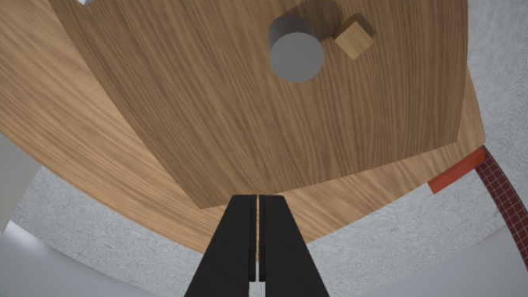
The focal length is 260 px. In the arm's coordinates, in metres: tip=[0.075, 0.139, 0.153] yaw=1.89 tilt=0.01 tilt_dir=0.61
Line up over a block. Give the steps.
Block: pixel (352, 38)
Going straight down, the gripper lands at: (259, 35)
Error right in the image ≈ 0.089 m
Error up in the image ≈ 0.008 m
Image right, in the arm's axes = (cos(yaw), sin(yaw)) = (cos(1.89), sin(1.89)) = (-0.314, 0.949)
Image up, in the arm's axes = (-sin(yaw), cos(yaw)) = (-0.949, -0.314)
Move = error right · image right + error up · image up = 0.089 · (-0.314, 0.949) + 0.008 · (-0.949, -0.314) = (-0.036, 0.082) m
Target = tip + move = (0.075, 0.139) + (-0.036, 0.082) = (0.039, 0.221) m
Distance to move = √((-0.036)² + 0.082²) = 0.090 m
Already lined up (within 0.02 m)? 0.090 ≥ 0.02, so no
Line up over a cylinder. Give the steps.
Cylinder: pixel (294, 48)
Going straight down, the gripper lands at: (259, 35)
Error right in the image ≈ 0.027 m
Error up in the image ≈ 0.010 m (measured in the arm's xy plane; from this camera angle, the point appears below the landing spot)
Image right, in the arm's axes = (cos(yaw), sin(yaw)) = (cos(1.89), sin(1.89)) = (-0.314, 0.949)
Image up, in the arm's axes = (-sin(yaw), cos(yaw)) = (-0.949, -0.314)
Move = error right · image right + error up · image up = 0.027 · (-0.314, 0.949) + 0.010 · (-0.949, -0.314) = (-0.018, 0.022) m
Target = tip + move = (0.075, 0.139) + (-0.018, 0.022) = (0.057, 0.161) m
Distance to move = √((-0.018)² + 0.022²) = 0.028 m
Already lined up (within 0.02 m)? 0.028 ≥ 0.02, so no
